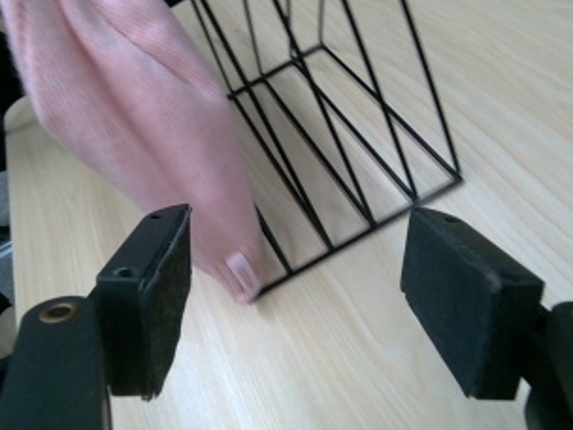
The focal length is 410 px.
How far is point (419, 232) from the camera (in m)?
0.10
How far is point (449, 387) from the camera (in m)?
0.20
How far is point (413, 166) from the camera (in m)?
0.28
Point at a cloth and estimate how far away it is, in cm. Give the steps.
Pixel: (121, 99)
Edge pixels: (87, 163), (215, 80)
Size in the image = sqrt((215 - 87)**2 + (163 - 80)**2) = 153 px
True size ~ 6.7 cm
Depth = focal length * true size / size in the image = 410 * 6.7 / 153 = 18.0 cm
